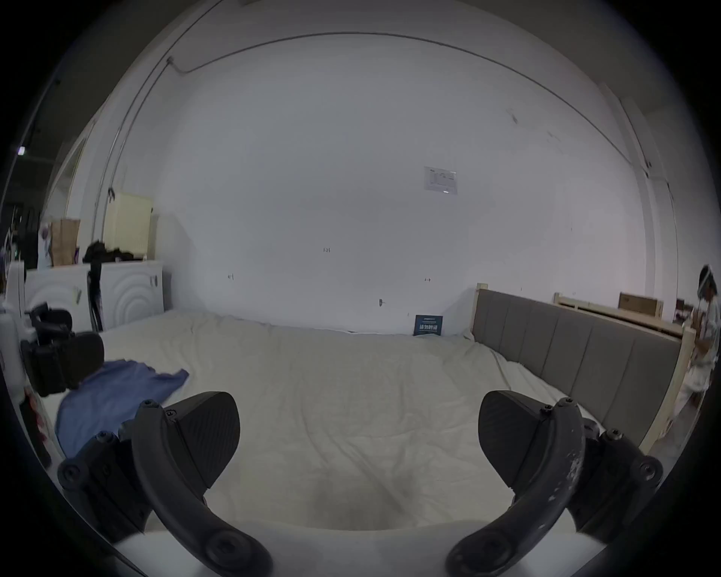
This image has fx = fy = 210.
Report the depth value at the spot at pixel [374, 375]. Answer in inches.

27.2 inches

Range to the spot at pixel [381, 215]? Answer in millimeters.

1192 millimeters

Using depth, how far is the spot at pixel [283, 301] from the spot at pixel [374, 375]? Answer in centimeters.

78.3 centimeters

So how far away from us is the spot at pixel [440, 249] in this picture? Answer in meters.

1.212 meters

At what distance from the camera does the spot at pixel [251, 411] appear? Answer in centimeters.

42.5 centimeters

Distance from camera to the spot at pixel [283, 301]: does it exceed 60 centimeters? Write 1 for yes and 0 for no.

1

